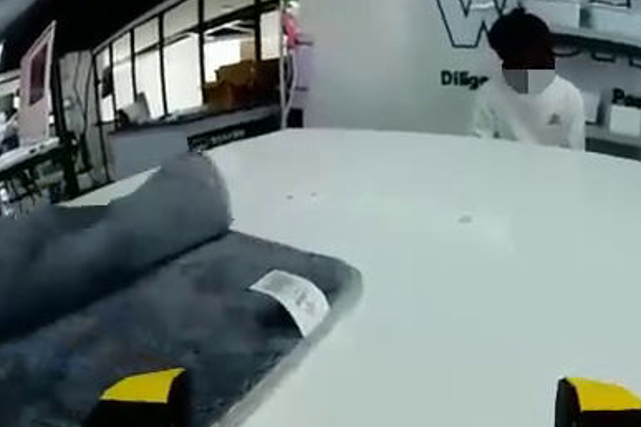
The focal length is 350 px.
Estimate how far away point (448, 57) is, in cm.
234.2
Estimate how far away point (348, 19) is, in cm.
239.6
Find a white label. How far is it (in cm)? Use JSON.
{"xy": [303, 300], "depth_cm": 21.6}
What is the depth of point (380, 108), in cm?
261.9
